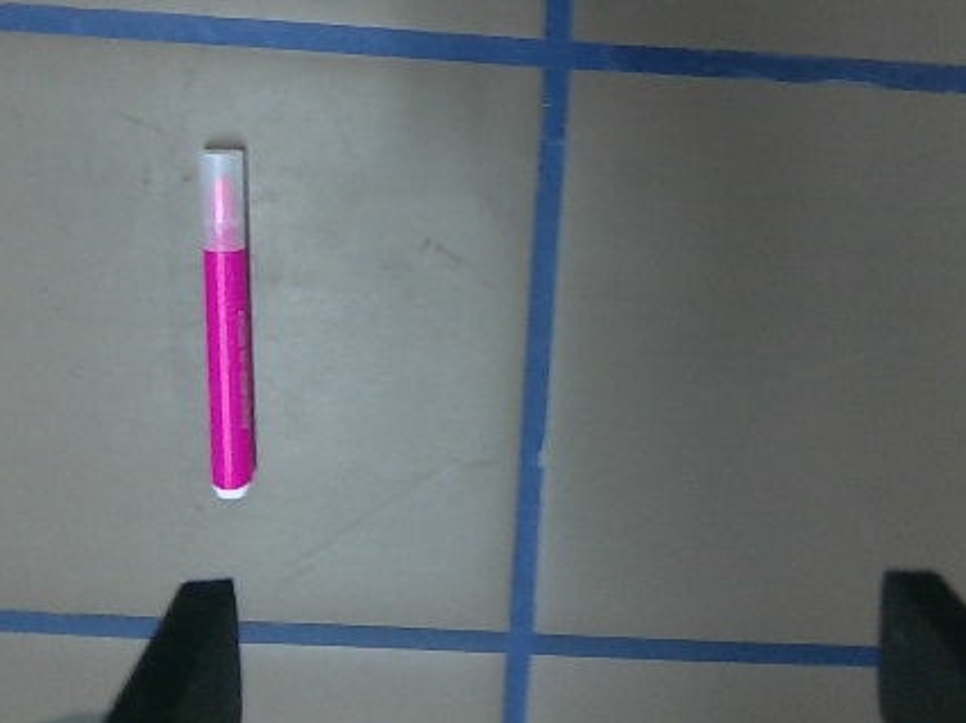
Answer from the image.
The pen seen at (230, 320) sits 0.257 m from the gripper's fingertips.
